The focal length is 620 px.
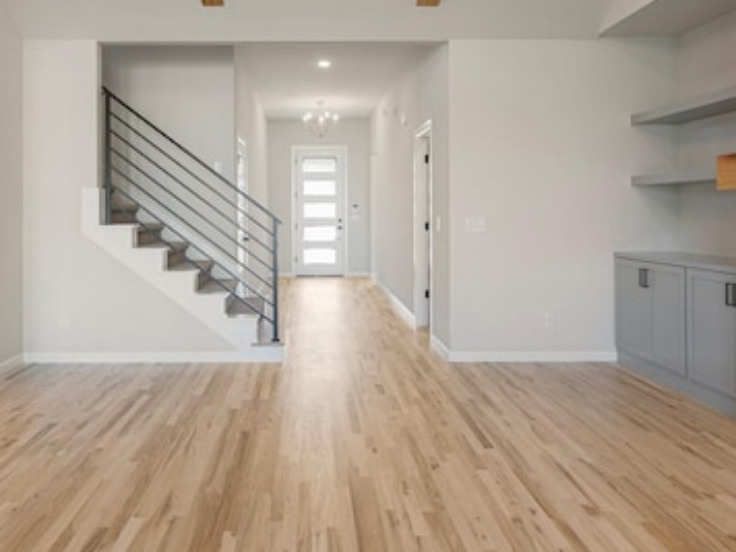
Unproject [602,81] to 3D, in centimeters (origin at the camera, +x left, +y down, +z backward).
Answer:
(-201, -169, -537)

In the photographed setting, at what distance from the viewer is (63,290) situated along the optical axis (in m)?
5.14

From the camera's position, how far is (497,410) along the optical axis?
4175mm

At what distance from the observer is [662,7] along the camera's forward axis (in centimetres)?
457

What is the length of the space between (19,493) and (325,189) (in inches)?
366

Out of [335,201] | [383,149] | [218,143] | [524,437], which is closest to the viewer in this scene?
[524,437]

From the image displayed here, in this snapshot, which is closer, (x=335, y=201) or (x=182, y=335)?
(x=182, y=335)

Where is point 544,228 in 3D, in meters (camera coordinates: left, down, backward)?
(-1.50, -0.43, -5.44)

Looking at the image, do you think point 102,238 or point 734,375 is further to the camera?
point 102,238

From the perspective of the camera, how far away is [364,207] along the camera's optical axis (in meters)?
11.8

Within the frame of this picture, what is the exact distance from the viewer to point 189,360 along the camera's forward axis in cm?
528

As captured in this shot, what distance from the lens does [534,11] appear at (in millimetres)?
5006

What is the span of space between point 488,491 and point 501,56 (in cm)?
371

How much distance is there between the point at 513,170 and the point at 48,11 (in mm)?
4122

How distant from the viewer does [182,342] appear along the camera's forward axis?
5282 millimetres

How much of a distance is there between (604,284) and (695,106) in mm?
1659

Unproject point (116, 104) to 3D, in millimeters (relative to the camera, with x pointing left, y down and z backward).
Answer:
(2539, -1734, -5887)

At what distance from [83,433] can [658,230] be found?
4745 millimetres

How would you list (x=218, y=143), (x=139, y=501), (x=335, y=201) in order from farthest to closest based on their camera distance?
(x=335, y=201) > (x=218, y=143) > (x=139, y=501)

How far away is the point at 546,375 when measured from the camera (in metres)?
5.09

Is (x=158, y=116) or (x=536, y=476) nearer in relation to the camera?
(x=536, y=476)

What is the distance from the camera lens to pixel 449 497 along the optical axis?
2.90 metres

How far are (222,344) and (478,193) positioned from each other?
256 centimetres
